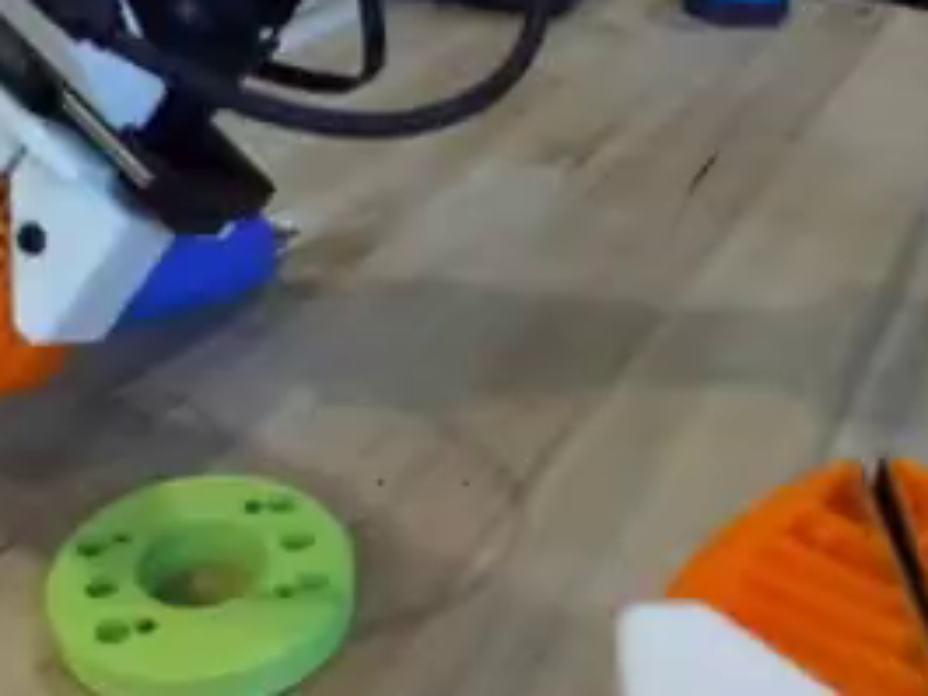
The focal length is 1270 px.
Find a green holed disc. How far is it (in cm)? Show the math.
Location: (204, 575)
Edge pixels: (47, 596), (351, 596)
Size in pixels = 351 - 47 = 304 px
Actual size ≈ 8.9 cm
Distance = focal length × actual size / size in pixels = 1270 × 8.9 / 304 = 37.2 cm
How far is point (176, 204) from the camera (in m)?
0.40
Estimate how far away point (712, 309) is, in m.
0.57
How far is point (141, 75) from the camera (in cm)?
38.2
